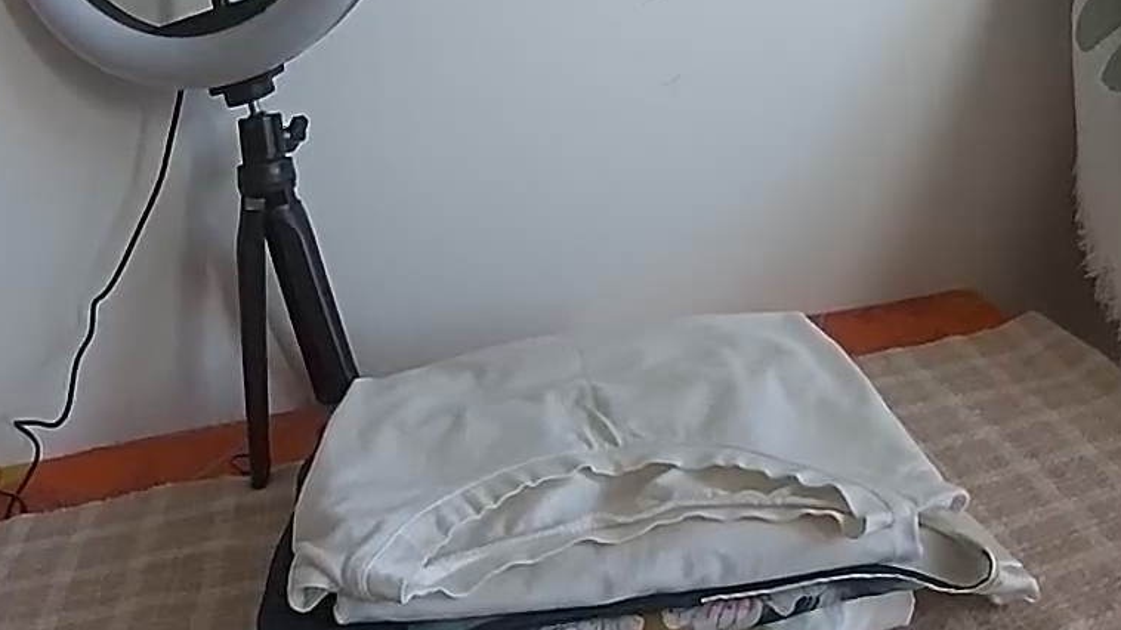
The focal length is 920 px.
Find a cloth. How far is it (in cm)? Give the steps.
Location: (694, 453)
Opposite edges: (304, 485), (918, 446)
Apparent size = √((918 - 304)² + (485 - 446)²) = 615 px
Physical size ≈ 25.5 cm
Distance = focal length · physical size / apparent size = 920 · 25.5 / 615 = 38.1 cm
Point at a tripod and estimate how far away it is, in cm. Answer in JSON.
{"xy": [275, 227], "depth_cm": 46.7}
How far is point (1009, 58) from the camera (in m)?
0.581
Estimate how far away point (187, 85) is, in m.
0.438
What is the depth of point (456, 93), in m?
0.526
